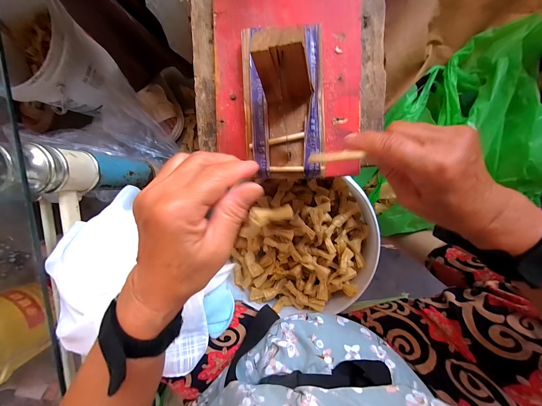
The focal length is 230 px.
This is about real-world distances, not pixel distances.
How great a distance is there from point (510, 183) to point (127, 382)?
0.637 metres

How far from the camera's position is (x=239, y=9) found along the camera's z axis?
26.8 centimetres

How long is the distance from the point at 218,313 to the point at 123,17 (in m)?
0.535

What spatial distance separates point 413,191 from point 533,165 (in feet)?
1.221

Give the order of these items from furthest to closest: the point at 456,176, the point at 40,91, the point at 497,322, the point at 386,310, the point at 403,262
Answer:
1. the point at 403,262
2. the point at 40,91
3. the point at 386,310
4. the point at 497,322
5. the point at 456,176

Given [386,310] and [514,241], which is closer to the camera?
[514,241]

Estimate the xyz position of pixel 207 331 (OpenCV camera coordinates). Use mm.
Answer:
(-91, 186, 336)

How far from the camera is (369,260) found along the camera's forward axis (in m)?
0.405

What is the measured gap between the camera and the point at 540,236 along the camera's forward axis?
0.180 m

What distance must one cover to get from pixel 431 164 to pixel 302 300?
12.97 inches

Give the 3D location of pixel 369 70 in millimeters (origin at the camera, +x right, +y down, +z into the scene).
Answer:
(114, -153, 268)

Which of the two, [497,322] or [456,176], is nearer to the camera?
[456,176]

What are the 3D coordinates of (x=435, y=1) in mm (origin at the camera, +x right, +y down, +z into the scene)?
(294, -361, 416)

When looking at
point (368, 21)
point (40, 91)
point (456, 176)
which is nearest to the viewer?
point (456, 176)

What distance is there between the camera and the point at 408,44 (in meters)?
0.441

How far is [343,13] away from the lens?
256 millimetres

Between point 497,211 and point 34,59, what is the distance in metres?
0.969

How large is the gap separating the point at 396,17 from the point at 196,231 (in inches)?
22.24

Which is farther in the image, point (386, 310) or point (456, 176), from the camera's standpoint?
point (386, 310)

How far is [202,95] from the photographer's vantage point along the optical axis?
0.294 metres

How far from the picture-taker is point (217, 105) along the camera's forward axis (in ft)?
0.925

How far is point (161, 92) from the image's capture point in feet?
2.167

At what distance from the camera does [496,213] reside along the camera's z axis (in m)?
0.190
